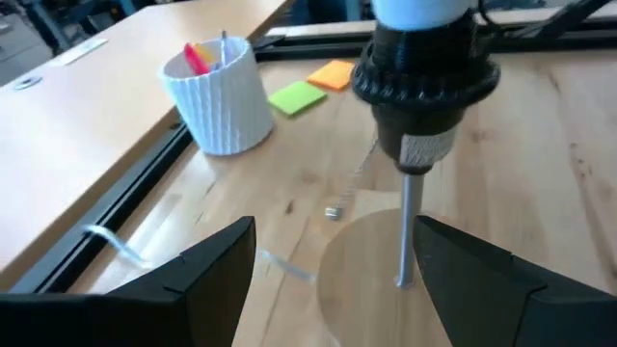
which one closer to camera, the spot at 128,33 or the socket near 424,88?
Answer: the socket near 424,88
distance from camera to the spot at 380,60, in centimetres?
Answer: 11.4 centimetres
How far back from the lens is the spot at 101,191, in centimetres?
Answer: 49.4 centimetres
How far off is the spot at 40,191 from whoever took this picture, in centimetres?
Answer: 49.4 centimetres
